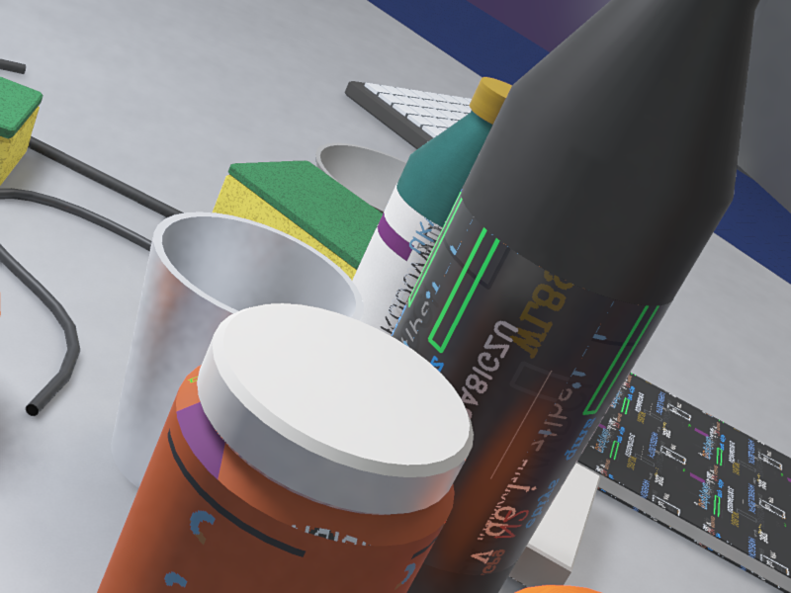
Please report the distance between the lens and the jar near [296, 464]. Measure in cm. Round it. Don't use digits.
twenty-five centimetres
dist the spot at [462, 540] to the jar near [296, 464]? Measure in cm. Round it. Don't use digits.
thirteen centimetres
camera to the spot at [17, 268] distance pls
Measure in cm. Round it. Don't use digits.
fifty centimetres
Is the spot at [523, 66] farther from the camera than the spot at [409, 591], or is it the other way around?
the spot at [523, 66]
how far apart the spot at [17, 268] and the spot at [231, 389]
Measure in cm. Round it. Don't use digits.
twenty-eight centimetres
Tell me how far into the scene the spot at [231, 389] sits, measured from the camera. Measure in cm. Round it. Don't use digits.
twenty-six centimetres
